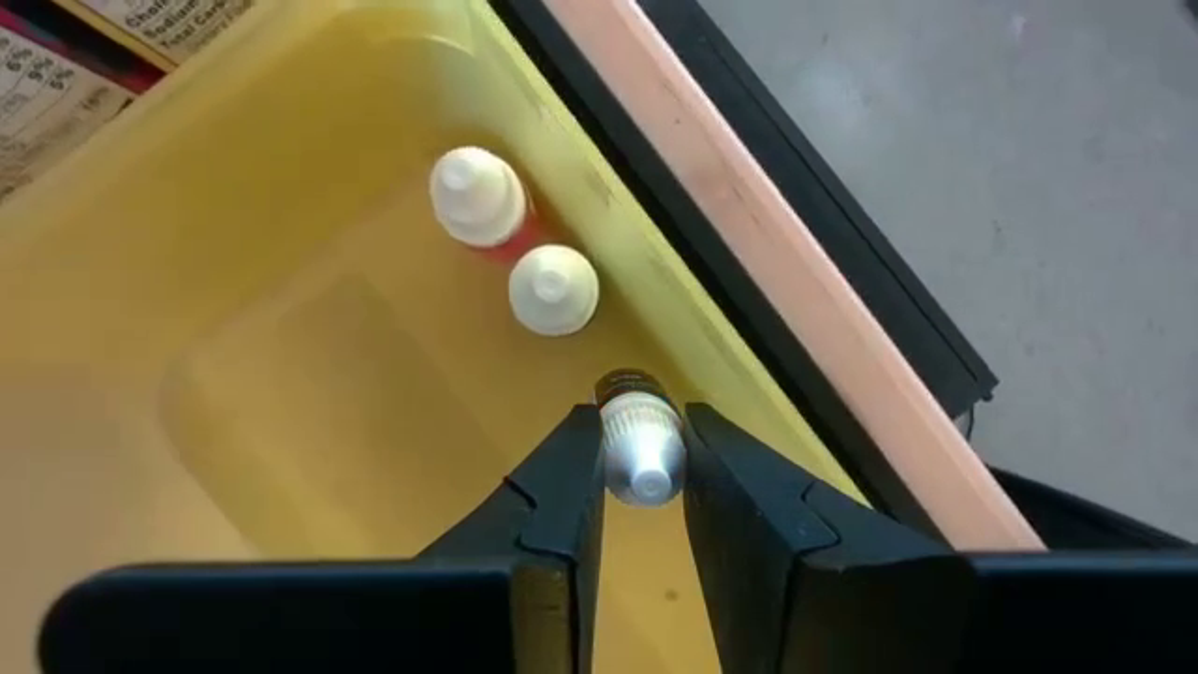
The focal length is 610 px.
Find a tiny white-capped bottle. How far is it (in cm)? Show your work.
Location: (483, 212)
Endpoints: (448, 231), (519, 178)
Apparent size = √((519 - 448)² + (231 - 178)²) = 89 px
Real size ≈ 1.6 cm
Depth = focal length × real size / apparent size = 610 × 1.6 / 89 = 11.0 cm
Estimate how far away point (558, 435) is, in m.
0.090
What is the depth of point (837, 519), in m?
0.066
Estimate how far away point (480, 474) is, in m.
0.150
